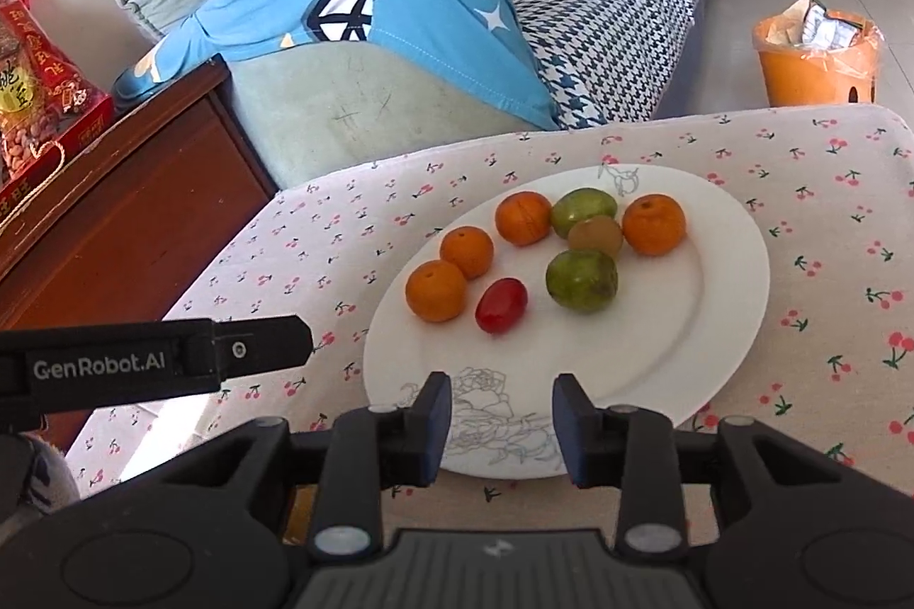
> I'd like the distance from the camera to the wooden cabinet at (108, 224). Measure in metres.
approx. 0.385 m
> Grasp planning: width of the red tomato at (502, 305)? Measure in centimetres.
approx. 2.9 cm
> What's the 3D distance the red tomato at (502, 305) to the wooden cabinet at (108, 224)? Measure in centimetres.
approx. 38.4 cm
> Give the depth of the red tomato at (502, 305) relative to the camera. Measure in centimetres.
approx. 25.1 cm
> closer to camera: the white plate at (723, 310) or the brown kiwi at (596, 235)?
the white plate
